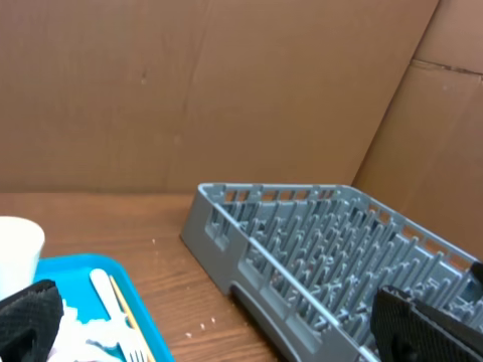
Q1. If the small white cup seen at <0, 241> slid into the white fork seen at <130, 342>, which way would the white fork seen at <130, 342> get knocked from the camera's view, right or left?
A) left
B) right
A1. B) right

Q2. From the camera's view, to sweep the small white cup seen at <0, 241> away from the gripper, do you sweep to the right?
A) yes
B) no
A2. B) no

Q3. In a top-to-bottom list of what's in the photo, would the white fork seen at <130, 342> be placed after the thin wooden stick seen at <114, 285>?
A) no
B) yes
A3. B) yes

